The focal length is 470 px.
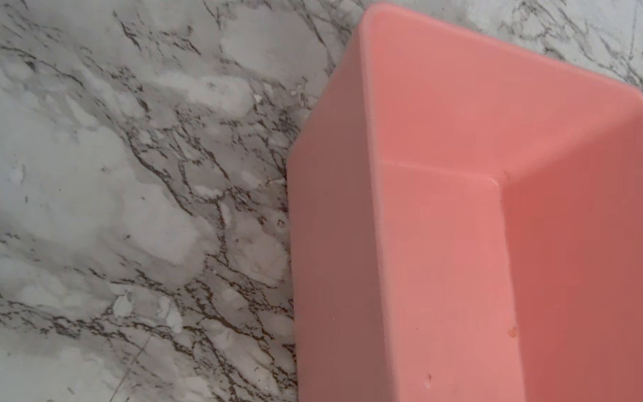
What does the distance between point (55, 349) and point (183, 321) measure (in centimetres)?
4.5

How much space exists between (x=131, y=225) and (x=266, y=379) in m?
0.079

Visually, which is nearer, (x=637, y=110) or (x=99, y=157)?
(x=99, y=157)

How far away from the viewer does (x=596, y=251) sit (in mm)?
227

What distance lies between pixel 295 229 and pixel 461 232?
103mm

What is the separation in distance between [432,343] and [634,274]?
9.4 cm

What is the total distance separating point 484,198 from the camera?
275mm

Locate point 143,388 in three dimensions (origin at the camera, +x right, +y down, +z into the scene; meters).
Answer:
(-0.067, 0.066, 0.170)

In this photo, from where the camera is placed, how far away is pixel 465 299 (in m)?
0.250

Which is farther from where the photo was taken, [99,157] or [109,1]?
[109,1]

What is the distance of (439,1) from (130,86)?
19.3 centimetres

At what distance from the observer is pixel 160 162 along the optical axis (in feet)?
0.657

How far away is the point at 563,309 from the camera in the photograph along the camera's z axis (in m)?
0.236

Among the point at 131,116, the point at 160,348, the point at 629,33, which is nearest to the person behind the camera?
the point at 160,348

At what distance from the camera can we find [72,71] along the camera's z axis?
19.5 cm

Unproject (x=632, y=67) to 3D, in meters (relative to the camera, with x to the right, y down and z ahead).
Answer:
(0.246, -0.095, 0.397)

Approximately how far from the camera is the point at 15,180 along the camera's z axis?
17.4cm

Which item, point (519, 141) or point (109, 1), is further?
point (519, 141)

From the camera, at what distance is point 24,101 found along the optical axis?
0.603 ft

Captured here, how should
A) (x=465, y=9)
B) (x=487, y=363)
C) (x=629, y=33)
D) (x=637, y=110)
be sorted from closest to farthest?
(x=637, y=110) < (x=487, y=363) < (x=465, y=9) < (x=629, y=33)

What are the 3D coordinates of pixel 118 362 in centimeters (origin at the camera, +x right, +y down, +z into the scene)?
(-7.5, 5.7, 16.9)

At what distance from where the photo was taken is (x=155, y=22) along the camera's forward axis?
21.8cm

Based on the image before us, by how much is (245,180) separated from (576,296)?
0.556ft
